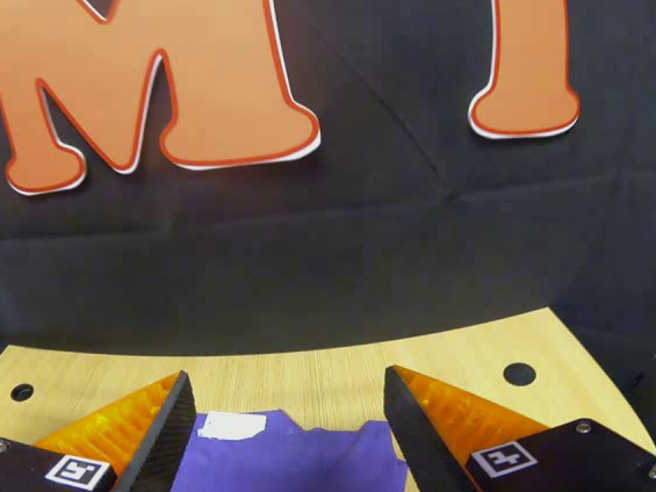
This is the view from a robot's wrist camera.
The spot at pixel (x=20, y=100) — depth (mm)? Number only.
255
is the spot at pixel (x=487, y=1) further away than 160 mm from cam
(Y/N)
Y
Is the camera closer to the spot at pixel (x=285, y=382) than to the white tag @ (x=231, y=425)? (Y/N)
N
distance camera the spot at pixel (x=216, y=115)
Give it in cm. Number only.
31.1
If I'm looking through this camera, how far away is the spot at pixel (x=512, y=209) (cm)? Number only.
44.1
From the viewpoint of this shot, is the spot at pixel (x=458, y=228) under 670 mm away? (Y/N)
Y
